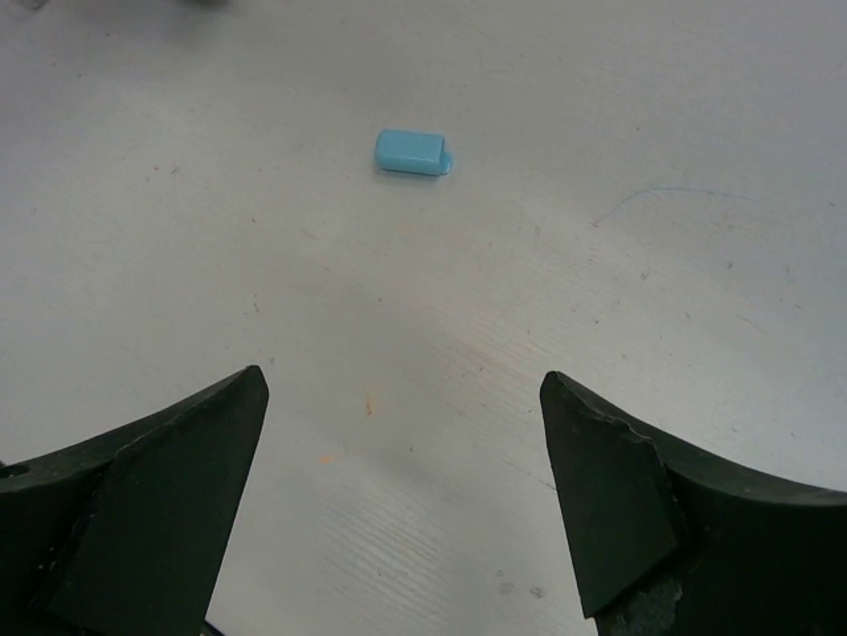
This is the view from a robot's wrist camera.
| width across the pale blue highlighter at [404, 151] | 25 mm |
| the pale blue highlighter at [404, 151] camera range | 303 mm |
